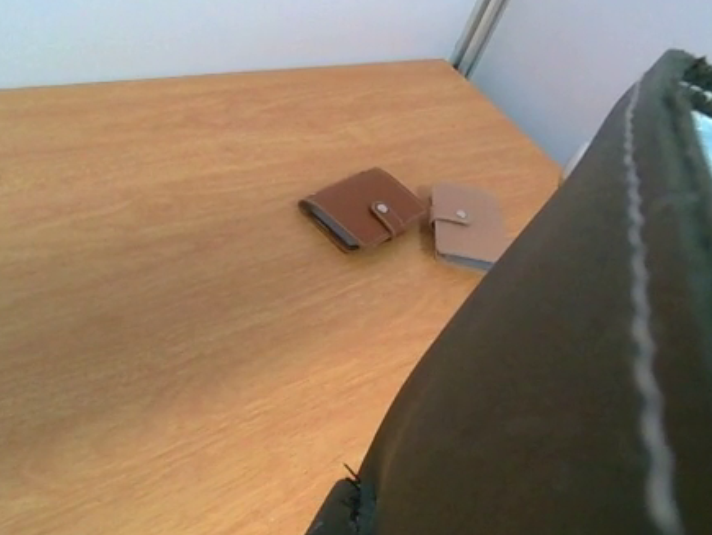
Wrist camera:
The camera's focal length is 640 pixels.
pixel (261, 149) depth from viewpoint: 25.1 inches
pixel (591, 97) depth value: 31.6 inches
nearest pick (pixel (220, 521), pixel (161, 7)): Pixel (220, 521)
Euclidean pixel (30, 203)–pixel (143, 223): 3.3 inches
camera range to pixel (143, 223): 20.6 inches
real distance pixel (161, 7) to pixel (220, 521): 18.6 inches
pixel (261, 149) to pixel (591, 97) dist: 17.1 inches
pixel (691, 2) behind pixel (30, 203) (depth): 7.4 inches
